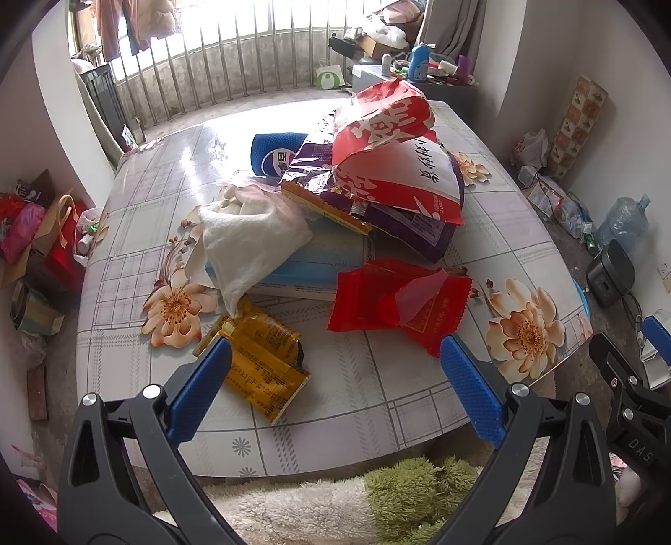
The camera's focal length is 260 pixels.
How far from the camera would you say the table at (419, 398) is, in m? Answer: 0.169 meters.
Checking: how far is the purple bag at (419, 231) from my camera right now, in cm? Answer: 21.7 centimeters.
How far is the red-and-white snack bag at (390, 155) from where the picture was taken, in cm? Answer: 22.0 centimeters.
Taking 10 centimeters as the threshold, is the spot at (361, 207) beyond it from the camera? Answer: Yes.
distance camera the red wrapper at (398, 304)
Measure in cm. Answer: 18.1 centimeters.
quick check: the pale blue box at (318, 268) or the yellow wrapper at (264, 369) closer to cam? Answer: The yellow wrapper.
